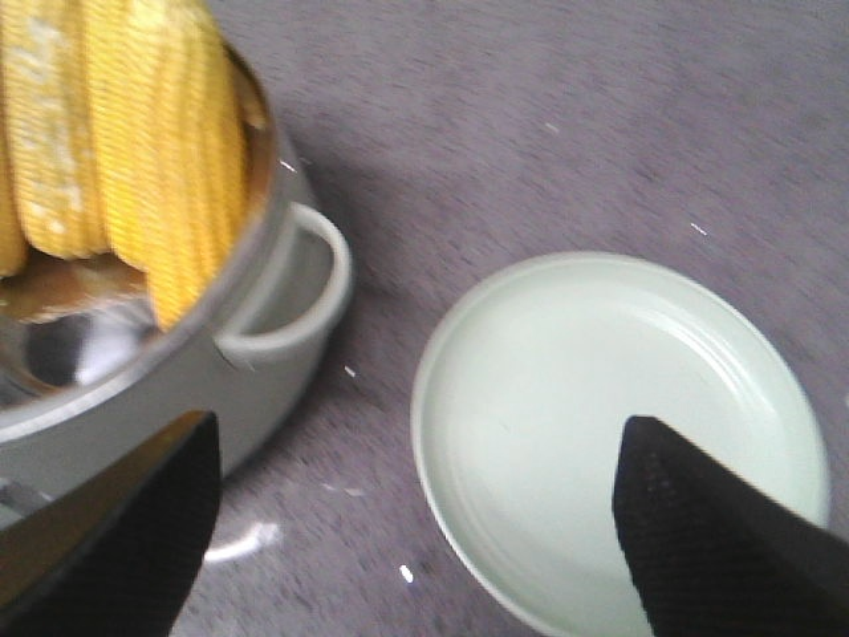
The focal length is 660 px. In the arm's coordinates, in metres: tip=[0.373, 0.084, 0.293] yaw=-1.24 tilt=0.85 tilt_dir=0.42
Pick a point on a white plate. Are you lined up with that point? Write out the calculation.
White plate: pixel (564, 345)
Going straight down, the gripper lands at: (463, 575)
Gap right in the picture ≈ 0.059 m
Gap up in the picture ≈ 0.117 m
Picture right, in the arm's axes = (cos(yaw), sin(yaw)) = (cos(-1.24), sin(-1.24)) = (0.325, -0.946)
Picture up, in the arm's axes = (-sin(yaw), cos(yaw)) = (0.946, 0.325)
Move = gap right × picture right + gap up × picture up = 0.059 × (0.325, -0.946) + 0.117 × (0.946, 0.325) = (0.130, -0.018) m
New position = tip + move = (0.373, 0.084) + (0.130, -0.018) = (0.503, 0.066) m
Length of the move = √(0.130² + (-0.018)²) = 0.131 m
Lined up (within 0.02 m)? 0.131 ≥ 0.02, so no
